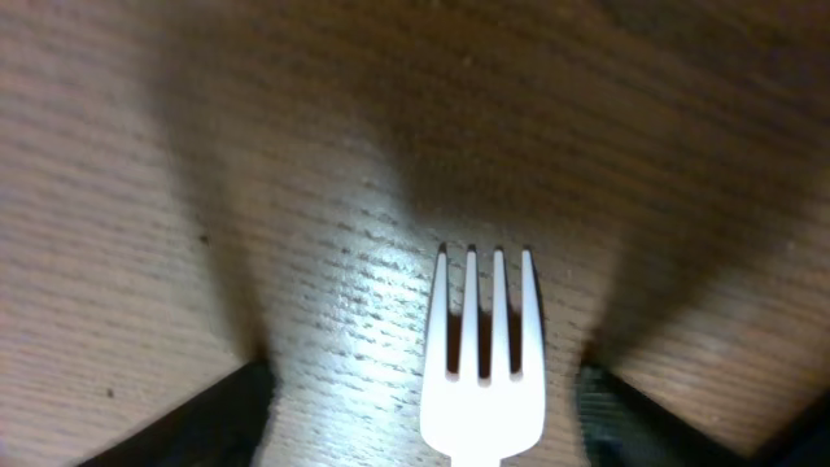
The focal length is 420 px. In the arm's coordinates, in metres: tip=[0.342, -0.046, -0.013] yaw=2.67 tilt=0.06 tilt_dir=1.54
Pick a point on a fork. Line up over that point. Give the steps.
Fork: at (483, 414)
Going straight down, the gripper lands at: (413, 383)
Error right in the picture ≈ 0.013 m
Error up in the picture ≈ 0.002 m
Picture right, in the arm's axes = (cos(yaw), sin(yaw)) = (cos(2.67), sin(2.67)) = (-0.891, 0.454)
Picture up, in the arm's axes = (-sin(yaw), cos(yaw)) = (-0.454, -0.891)
Move = error right * picture right + error up * picture up = 0.013 * (-0.891, 0.454) + 0.002 * (-0.454, -0.891) = (-0.012, 0.004) m
Target = tip + move = (0.342, -0.046) + (-0.012, 0.004) = (0.330, -0.042) m
Length of the move = sqrt((-0.012)^2 + 0.004^2) = 0.013 m
Lined up already (within 0.02 m)? 0.013 < 0.02, so yes
